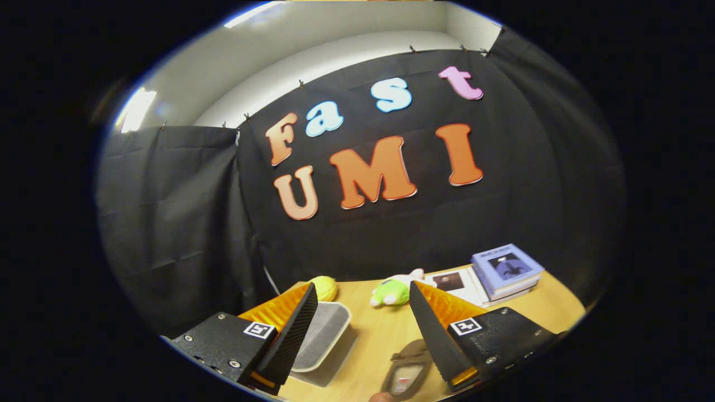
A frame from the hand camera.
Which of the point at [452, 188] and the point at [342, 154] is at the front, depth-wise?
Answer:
point at [452, 188]
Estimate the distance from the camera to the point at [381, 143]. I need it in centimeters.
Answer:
79.1
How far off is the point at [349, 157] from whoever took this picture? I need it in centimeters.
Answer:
85.1
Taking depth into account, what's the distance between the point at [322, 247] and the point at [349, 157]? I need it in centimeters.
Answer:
56.4
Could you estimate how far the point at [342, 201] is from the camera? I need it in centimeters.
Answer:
89.4
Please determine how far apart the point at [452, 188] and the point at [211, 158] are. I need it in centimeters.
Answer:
152.3
